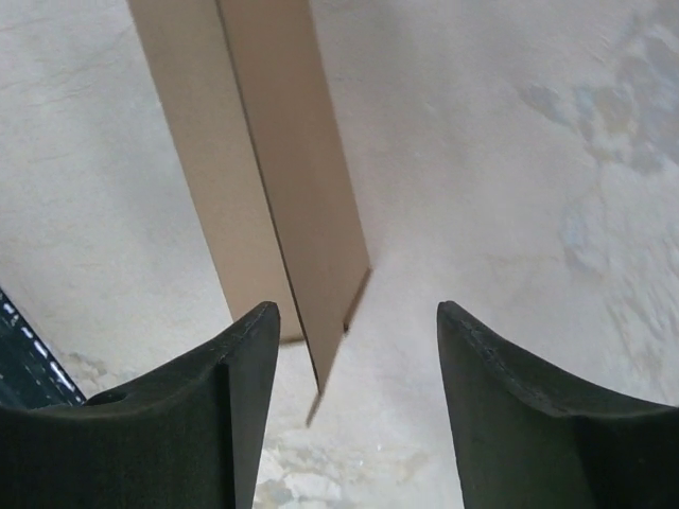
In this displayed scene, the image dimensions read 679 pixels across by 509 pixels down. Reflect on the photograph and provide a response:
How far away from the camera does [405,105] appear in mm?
263

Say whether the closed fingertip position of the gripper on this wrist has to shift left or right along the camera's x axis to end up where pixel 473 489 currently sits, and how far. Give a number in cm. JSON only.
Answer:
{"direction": "right", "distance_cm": 2.5}

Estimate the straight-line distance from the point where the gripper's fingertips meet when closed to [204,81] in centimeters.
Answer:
10.5

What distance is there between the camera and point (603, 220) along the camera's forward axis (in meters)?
0.264

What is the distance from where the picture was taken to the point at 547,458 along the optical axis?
0.060 meters

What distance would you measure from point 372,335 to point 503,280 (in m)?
0.091

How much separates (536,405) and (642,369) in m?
0.281

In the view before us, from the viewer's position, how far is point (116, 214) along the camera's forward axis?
0.306 meters

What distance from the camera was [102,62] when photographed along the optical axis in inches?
11.05

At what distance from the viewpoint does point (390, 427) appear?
320 millimetres

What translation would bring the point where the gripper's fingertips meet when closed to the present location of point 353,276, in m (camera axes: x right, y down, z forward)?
(0.003, -0.005, 0.119)

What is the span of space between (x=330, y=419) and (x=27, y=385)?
22.6 cm

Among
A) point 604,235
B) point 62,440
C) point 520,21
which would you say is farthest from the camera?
point 604,235

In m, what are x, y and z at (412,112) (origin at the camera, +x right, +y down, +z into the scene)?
(0.042, -0.081, 0.264)

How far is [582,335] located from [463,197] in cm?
11.8

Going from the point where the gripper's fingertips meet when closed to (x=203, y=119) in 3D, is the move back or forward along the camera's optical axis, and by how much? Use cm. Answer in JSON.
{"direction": "forward", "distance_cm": 3.4}

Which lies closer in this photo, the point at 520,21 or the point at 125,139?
the point at 520,21

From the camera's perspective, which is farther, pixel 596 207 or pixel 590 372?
pixel 590 372

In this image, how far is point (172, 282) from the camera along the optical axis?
1.027 feet

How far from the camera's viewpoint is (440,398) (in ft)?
1.013

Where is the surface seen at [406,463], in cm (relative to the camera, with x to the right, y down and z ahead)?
(4.9, 15.1, 32.6)

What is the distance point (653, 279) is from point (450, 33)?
0.621 ft

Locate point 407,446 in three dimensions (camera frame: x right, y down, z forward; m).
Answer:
(0.049, 0.137, 0.322)

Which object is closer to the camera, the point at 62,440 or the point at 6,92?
the point at 62,440

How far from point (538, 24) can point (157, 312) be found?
29.4 cm

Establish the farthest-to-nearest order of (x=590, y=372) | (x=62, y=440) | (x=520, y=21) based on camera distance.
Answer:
(x=590, y=372) > (x=520, y=21) > (x=62, y=440)

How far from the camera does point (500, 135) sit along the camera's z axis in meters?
0.260
